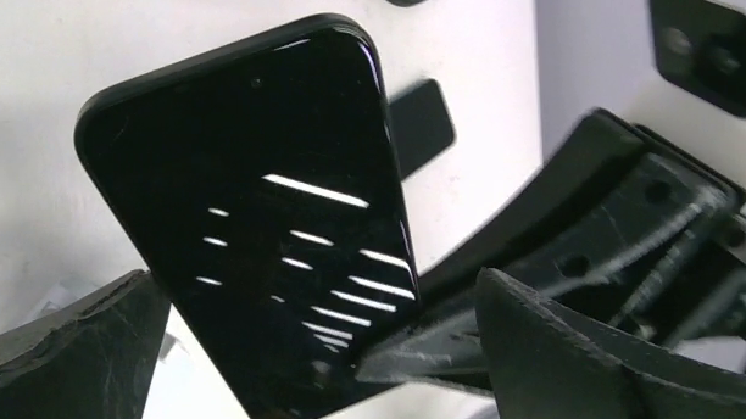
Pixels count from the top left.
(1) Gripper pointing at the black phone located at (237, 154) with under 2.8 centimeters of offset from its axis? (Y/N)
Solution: N.
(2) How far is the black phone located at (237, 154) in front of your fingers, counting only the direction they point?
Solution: 7 millimeters.
